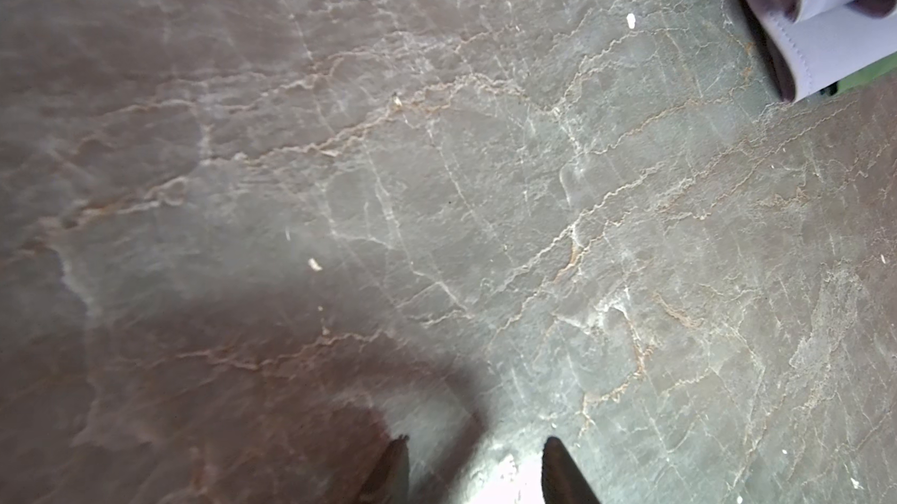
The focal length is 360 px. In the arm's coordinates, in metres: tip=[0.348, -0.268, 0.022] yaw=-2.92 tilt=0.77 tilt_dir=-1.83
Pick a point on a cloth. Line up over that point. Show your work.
Cloth: pixel (836, 14)
Spot straight below the gripper: (457, 443)
Gap right in the picture ≈ 0.215 m
Gap up in the picture ≈ 0.195 m
Picture right, in the arm's axes = (cos(yaw), sin(yaw)) = (cos(-2.92), sin(-2.92)) = (-0.976, -0.220)
Picture up, in the arm's axes = (-sin(yaw), cos(yaw)) = (0.220, -0.976)
Move = gap right * picture right + gap up * picture up = 0.215 * (-0.976, -0.220) + 0.195 * (0.220, -0.976) = (-0.167, -0.238) m
Target = tip + move = (0.348, -0.268) + (-0.167, -0.238) = (0.181, -0.506) m
Distance to move = sqrt((-0.167)^2 + (-0.238)^2) = 0.291 m
Already lined up (within 0.02 m)? 0.291 >= 0.02, so no
